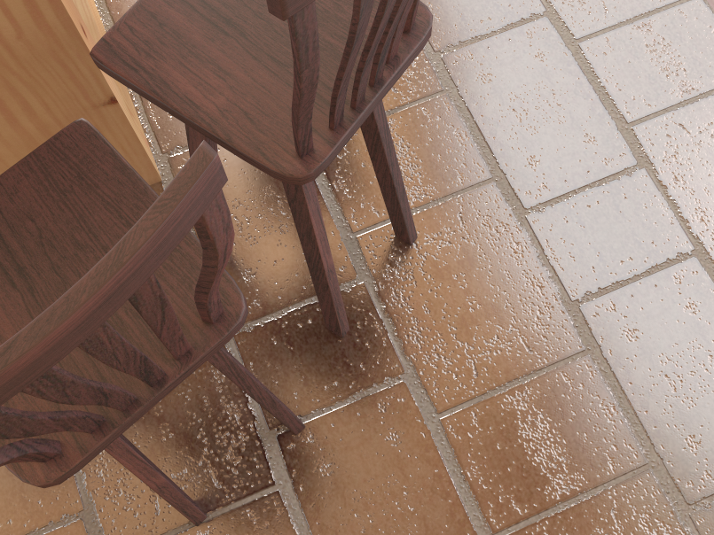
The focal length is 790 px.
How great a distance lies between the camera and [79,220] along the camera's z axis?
1.15 metres

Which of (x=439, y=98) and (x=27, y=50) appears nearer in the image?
(x=27, y=50)

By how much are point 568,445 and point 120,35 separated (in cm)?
132

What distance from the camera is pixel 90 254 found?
3.70ft

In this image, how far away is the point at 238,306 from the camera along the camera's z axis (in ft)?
3.59

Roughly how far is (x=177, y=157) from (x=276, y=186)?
0.94 feet

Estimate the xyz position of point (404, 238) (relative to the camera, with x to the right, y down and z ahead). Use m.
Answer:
(0.12, -0.07, 2.03)

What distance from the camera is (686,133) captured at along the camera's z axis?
2.14 metres

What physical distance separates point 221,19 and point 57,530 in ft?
4.06

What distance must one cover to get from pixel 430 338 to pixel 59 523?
974 millimetres

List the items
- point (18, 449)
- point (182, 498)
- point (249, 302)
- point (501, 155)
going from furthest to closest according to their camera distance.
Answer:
point (501, 155)
point (249, 302)
point (182, 498)
point (18, 449)

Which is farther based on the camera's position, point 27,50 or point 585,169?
point 585,169

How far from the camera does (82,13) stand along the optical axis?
2076 millimetres

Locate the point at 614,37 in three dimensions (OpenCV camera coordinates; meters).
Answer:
(0.74, -0.66, 2.26)

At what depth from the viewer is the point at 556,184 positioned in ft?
6.88

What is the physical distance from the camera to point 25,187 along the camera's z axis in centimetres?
117

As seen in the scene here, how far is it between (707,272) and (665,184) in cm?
26

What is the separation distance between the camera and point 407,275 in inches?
79.4

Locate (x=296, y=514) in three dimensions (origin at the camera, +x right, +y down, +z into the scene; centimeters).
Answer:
(-14, 57, 181)

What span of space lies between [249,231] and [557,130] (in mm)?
882

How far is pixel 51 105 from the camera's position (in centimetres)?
169

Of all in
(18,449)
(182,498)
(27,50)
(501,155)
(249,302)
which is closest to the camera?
(18,449)

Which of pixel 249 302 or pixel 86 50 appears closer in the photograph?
pixel 86 50
